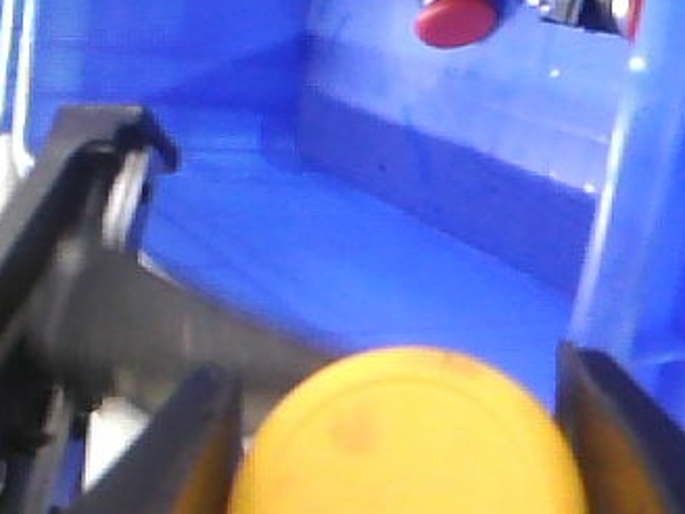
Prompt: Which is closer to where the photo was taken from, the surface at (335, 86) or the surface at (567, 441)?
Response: surface at (567, 441)

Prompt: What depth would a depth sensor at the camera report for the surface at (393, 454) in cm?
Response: 10.8

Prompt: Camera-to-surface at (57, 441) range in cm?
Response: 19.3

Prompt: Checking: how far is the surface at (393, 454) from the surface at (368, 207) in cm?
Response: 42.5

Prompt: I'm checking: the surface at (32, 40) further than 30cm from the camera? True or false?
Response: true

